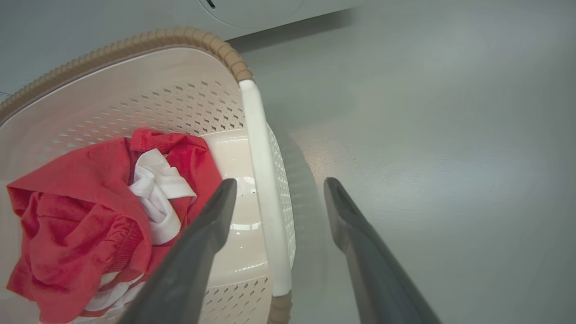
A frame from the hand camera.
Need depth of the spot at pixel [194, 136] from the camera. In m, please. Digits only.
0.244

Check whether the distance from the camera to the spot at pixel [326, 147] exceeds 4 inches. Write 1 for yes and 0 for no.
1

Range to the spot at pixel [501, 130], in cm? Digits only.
20.0

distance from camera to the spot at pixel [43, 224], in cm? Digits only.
19.1

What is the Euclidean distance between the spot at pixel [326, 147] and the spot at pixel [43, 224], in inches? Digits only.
10.9

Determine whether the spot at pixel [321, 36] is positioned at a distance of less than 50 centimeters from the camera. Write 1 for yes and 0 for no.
1

